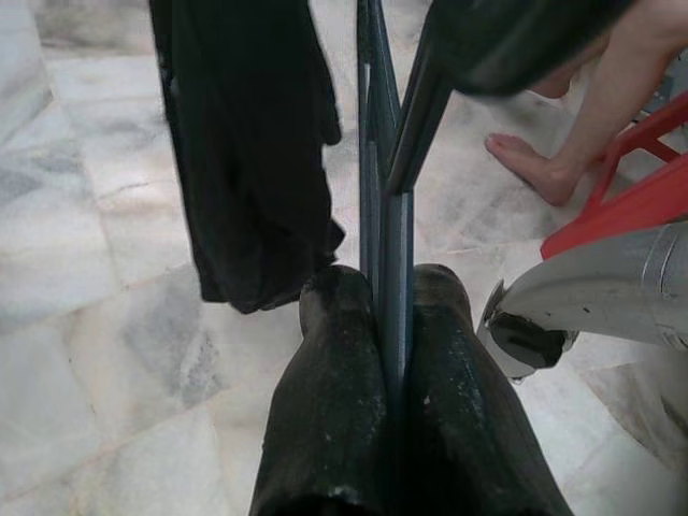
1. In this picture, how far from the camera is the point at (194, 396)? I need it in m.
about 0.750 metres
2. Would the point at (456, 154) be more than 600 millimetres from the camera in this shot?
yes
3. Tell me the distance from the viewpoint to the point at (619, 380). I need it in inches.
about 35.4 inches
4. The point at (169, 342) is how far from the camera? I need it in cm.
about 77.3 centimetres
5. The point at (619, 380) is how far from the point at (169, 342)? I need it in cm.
about 90.6 centimetres
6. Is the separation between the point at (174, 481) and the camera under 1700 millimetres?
yes
